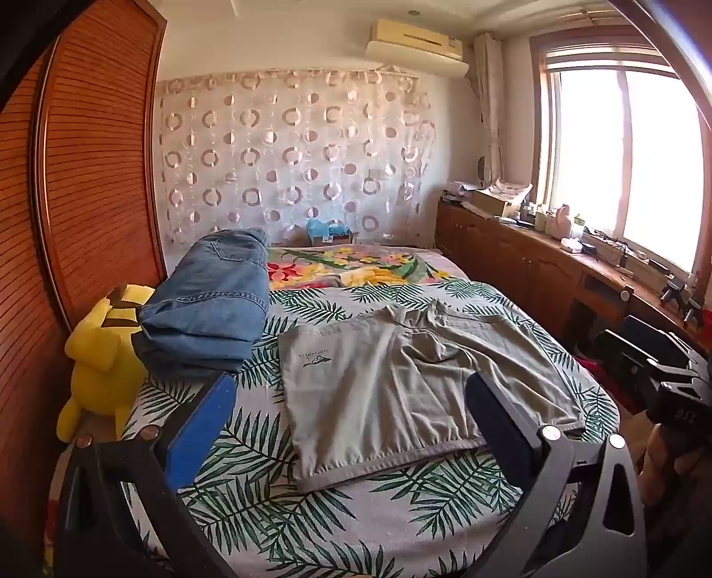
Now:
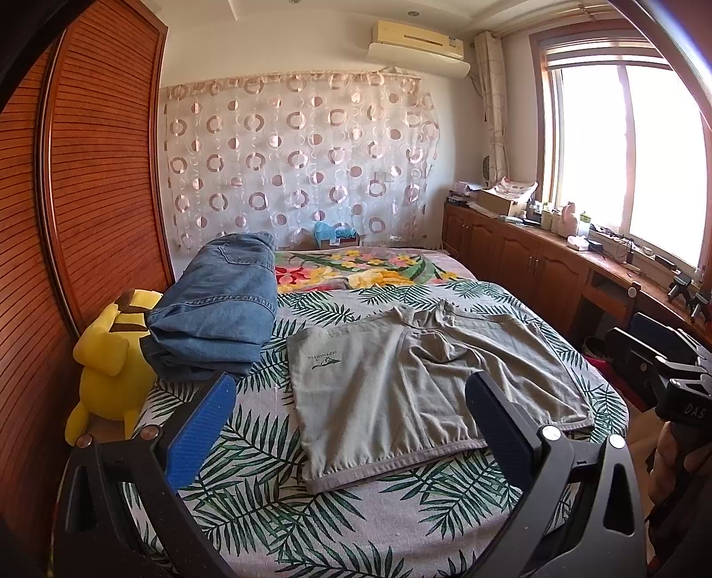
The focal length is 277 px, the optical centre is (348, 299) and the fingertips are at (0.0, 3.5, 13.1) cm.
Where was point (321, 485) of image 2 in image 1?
[312, 484]
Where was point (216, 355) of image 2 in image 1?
[207, 352]
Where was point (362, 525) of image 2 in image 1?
[353, 524]
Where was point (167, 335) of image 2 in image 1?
[158, 331]
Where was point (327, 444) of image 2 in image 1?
[318, 443]
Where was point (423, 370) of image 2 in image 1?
[414, 369]
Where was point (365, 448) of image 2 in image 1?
[355, 448]
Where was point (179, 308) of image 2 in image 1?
[170, 304]
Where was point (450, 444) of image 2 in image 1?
[441, 444]
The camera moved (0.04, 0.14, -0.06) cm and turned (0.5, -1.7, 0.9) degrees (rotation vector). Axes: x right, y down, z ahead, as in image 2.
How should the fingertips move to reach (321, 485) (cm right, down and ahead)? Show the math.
Match in image 1: (312, 484)
Lens distortion: too large to triangulate
Depth ≈ 19.0 cm
Right of the camera ≈ -2.2 cm
Down from the camera ≈ 15.3 cm
From the fingertips = (right, down, depth) - fingertips = (-2.2, 15.3, 19.0) - (0.0, 3.5, 13.1) = (-2.2, 11.8, 5.9) cm
Between the fingers? no
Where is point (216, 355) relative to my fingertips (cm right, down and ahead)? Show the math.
Match in image 1: (207, 352)
Lens distortion: too large to triangulate
Depth ≈ 28.8 cm
Right of the camera ≈ -15.2 cm
Down from the camera ≈ 6.4 cm
From the fingertips = (right, down, depth) - fingertips = (-15.2, 6.4, 28.8) - (0.0, 3.5, 13.1) = (-15.2, 2.9, 15.7) cm
Between the fingers? no
